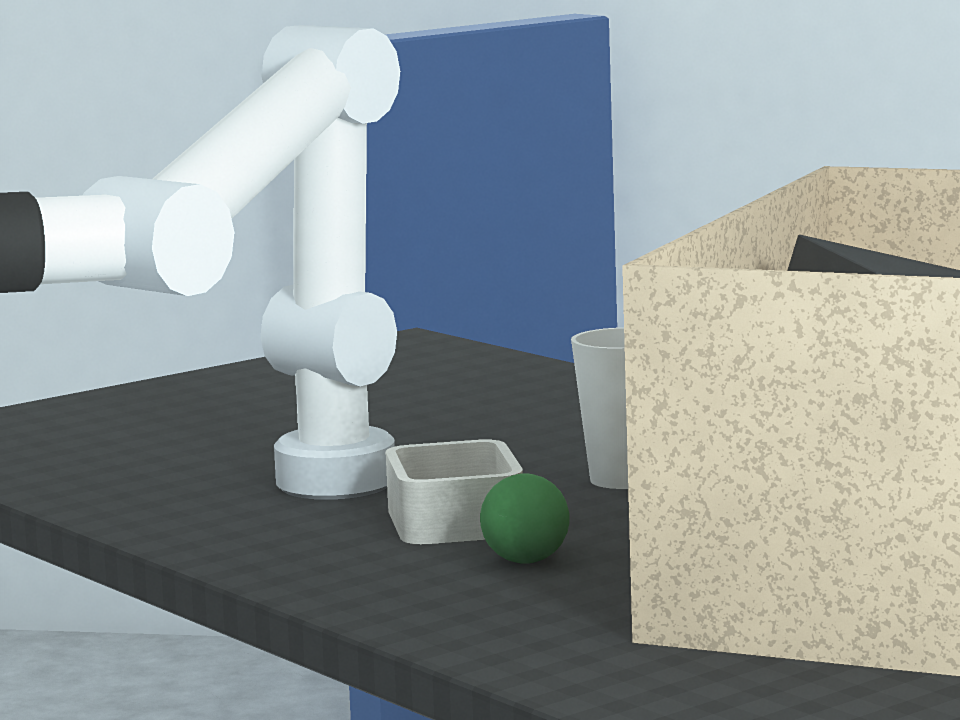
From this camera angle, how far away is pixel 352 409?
1.90 meters

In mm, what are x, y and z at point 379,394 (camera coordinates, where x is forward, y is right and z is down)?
(2209, -82, 28)

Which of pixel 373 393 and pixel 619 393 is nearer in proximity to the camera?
pixel 619 393

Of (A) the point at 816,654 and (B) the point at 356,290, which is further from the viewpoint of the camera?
(B) the point at 356,290

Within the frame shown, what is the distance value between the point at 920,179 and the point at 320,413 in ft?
1.45

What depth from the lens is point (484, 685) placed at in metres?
1.50

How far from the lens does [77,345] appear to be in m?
4.41

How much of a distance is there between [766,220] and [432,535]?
298 millimetres

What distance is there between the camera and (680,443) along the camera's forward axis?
152.5 centimetres

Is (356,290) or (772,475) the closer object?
(772,475)

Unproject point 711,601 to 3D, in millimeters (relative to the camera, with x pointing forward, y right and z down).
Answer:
(1537, 131, 136)

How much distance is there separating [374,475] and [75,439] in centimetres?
31.0

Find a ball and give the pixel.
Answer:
(524, 518)

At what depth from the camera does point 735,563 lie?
5.007ft

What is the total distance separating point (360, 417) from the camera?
6.261 ft

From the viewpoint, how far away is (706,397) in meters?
1.51

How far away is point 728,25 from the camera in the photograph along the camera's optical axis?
4082 mm

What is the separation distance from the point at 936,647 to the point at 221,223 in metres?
0.48
